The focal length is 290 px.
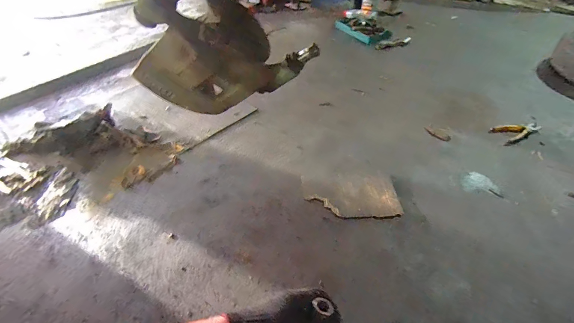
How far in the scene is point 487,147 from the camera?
118.1 centimetres

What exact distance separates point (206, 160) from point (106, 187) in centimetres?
38.3

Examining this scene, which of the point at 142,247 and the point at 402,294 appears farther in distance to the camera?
the point at 142,247

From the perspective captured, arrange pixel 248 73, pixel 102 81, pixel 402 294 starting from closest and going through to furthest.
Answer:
pixel 248 73, pixel 402 294, pixel 102 81

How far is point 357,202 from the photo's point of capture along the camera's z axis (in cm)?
98.1

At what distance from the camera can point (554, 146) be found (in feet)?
3.845

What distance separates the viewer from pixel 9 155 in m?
1.250

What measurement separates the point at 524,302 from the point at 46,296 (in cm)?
129.7

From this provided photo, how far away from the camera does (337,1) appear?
91.05 inches

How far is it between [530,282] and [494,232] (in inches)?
6.83

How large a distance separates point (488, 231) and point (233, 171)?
0.917 metres

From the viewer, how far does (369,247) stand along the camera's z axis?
84.4 cm

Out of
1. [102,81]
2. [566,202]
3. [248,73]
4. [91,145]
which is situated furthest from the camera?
[102,81]

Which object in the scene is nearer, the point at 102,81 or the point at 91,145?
the point at 91,145

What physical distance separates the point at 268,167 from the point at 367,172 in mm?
381

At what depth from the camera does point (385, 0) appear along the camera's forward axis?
2.405 meters

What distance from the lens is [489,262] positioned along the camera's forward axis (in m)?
0.879

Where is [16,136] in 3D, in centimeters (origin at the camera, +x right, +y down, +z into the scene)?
(-133.3, -12.2, 139.2)

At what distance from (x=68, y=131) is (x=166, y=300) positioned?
3.096 ft

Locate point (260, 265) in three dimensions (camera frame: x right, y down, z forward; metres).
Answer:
(-0.077, 0.303, 0.840)

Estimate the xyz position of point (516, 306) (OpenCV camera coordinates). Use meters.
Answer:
(0.595, 0.375, 0.757)

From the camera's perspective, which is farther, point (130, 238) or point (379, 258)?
point (130, 238)

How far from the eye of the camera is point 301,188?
3.431 ft
